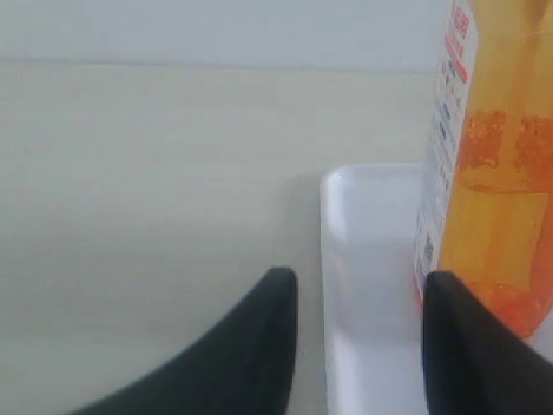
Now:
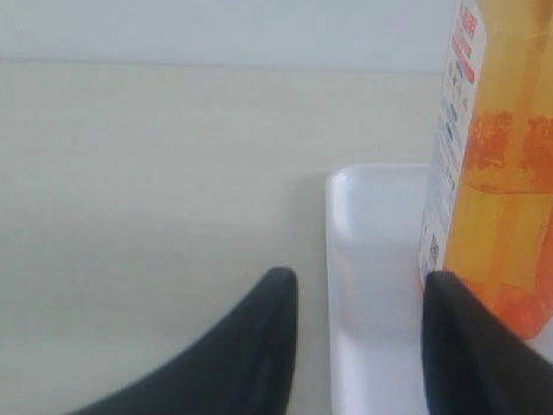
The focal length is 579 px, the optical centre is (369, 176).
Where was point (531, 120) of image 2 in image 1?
[524, 120]
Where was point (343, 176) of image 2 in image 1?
[337, 176]
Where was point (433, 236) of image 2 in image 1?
[427, 236]
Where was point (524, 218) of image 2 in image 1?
[517, 217]
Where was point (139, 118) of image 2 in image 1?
[133, 120]
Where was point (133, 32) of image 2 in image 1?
[127, 34]
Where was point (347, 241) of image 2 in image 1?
[342, 241]
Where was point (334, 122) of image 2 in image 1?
[328, 122]
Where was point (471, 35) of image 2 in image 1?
[462, 35]
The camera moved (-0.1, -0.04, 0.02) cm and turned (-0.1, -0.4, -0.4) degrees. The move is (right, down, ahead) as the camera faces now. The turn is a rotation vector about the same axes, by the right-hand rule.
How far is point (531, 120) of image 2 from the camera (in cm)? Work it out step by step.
Match in image 1: (524, 120)
Lens distortion: small
With the camera's turn undone = (524, 120) rotated by (0.1, 0.4, 0.4) degrees = (529, 120)
Disparity in x = 529 - 531 = -2 px, too small to triangulate
Depth by eye ≈ 26.8 cm
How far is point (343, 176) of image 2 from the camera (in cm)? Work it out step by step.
Match in image 1: (337, 176)
Lens distortion: small
With the camera's turn undone = (337, 176) rotated by (0.1, 0.4, 0.4) degrees = (341, 175)
Disparity in x = 341 - 343 = -2 px, too small to triangulate
Depth by eye ≈ 48.9 cm
